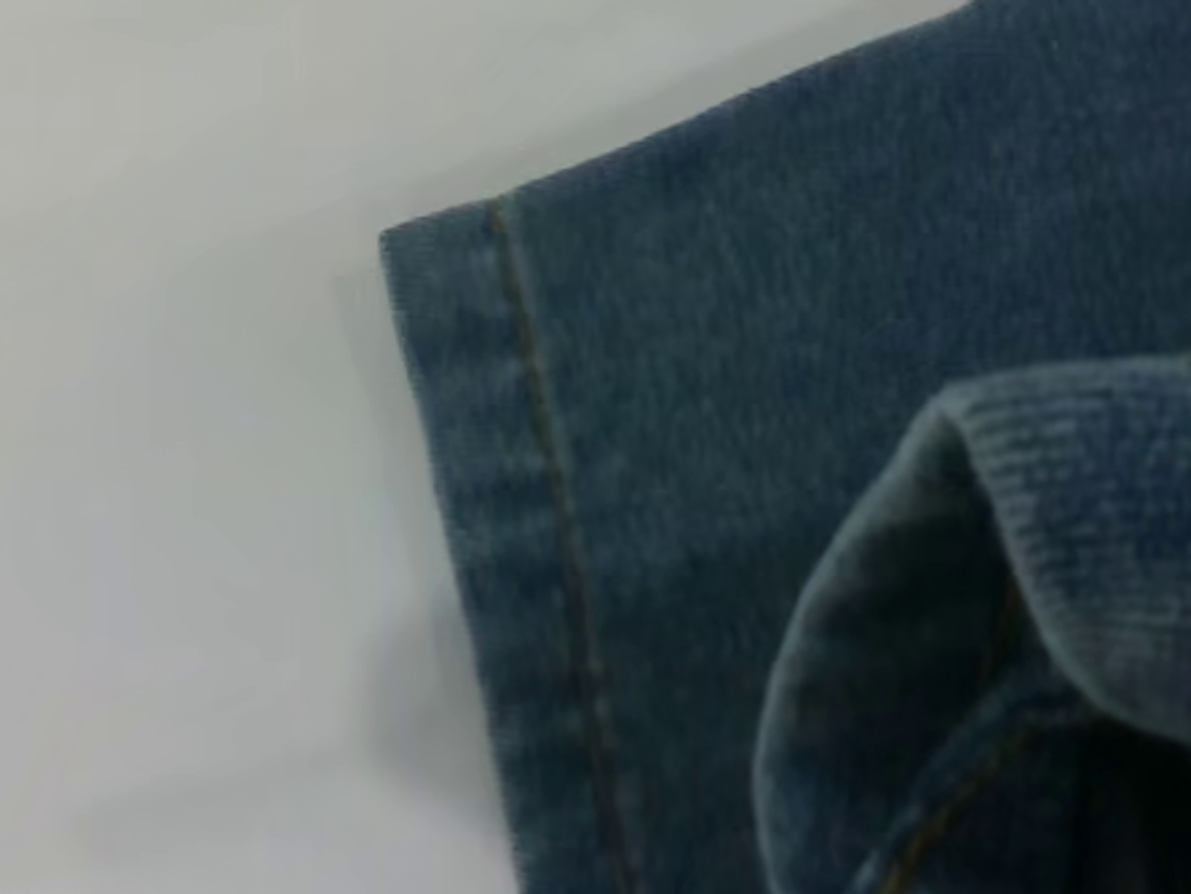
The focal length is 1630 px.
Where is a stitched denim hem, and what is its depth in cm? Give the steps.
Location: (464, 325)
Opposite edges: (481, 666), (591, 643)
Apparent span = √((591 − 481)² + (666 − 643)²) = 112 px
Physical span ≈ 1.5 cm
Distance = focal length × physical span ÷ apparent span = 1630 × 1.5 ÷ 112 = 21.8 cm
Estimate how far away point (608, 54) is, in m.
0.24
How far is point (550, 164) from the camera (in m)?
0.23
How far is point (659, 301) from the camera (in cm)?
22.5
